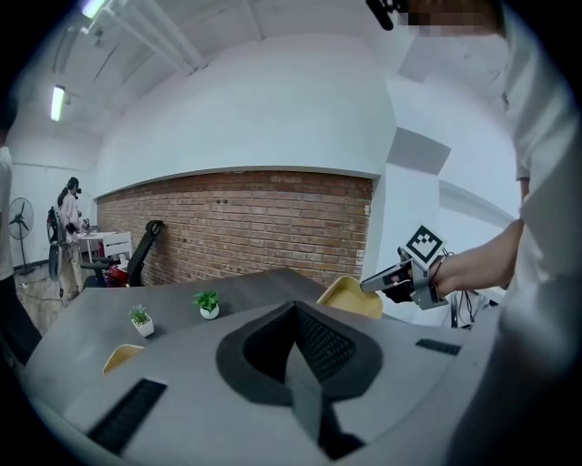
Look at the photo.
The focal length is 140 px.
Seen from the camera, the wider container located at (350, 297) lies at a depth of 30.1 cm.
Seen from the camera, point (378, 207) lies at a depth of 74.2 cm.
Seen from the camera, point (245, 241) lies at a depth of 101.0 cm.
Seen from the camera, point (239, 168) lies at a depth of 87.5 cm.
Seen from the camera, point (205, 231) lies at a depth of 105.4 cm.
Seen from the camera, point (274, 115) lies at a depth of 75.5 cm.
